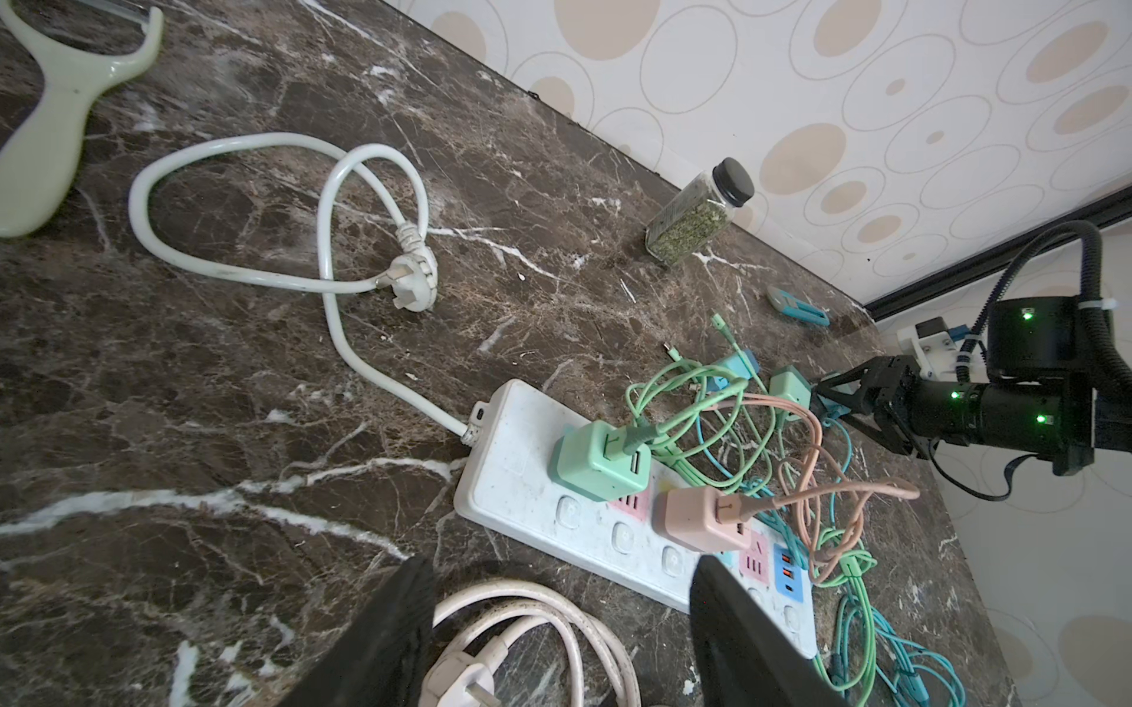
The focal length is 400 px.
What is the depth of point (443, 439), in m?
0.239
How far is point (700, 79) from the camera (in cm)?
45.4
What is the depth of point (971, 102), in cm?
47.2
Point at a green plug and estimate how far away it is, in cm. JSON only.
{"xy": [603, 458], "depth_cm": 20.3}
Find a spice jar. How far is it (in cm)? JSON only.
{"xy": [697, 212], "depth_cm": 37.9}
